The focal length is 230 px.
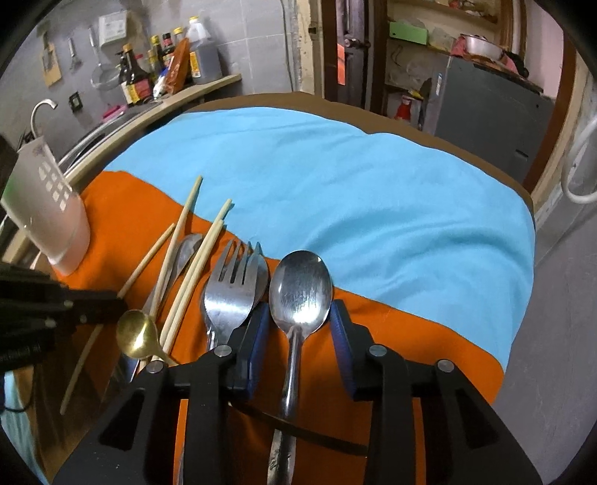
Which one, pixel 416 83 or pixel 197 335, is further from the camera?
pixel 416 83

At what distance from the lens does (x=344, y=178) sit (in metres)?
0.16

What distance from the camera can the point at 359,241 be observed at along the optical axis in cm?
13.8

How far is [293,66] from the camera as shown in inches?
18.59

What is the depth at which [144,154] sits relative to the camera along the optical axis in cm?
22.8

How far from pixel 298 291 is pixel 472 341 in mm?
110

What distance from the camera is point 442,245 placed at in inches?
4.98

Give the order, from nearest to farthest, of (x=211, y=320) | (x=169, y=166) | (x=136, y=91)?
(x=211, y=320) → (x=169, y=166) → (x=136, y=91)

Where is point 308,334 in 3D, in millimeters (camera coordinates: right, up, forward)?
(6, -44, 111)

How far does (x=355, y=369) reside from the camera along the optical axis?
0.07 m

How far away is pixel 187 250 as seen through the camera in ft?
0.49

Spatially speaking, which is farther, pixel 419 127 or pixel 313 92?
pixel 419 127

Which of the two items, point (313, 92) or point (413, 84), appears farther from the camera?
point (413, 84)

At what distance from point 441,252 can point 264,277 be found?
4.36 inches

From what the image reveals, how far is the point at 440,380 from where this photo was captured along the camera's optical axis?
57 mm

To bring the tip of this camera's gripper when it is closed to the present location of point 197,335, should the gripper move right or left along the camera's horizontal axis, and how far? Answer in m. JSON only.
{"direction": "left", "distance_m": 0.055}

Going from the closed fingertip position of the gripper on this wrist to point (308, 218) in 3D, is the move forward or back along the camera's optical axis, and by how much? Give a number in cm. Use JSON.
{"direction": "forward", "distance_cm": 2.2}

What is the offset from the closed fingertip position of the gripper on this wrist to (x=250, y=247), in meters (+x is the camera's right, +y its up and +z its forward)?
(-0.030, 0.037, 0.016)

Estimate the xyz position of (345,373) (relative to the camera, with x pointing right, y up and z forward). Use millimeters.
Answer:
(19, -48, 78)

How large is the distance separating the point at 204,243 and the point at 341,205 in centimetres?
9.6

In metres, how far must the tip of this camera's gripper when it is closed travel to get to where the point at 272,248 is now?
0.04

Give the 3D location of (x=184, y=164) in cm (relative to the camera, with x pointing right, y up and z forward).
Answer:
(-11.2, 8.5, 20.0)

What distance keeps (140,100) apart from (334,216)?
0.88 m

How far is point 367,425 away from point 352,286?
0.255ft

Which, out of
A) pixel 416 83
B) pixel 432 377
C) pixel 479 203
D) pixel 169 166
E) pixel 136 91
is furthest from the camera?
pixel 416 83

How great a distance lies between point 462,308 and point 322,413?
100 millimetres

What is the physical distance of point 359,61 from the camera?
0.84 meters
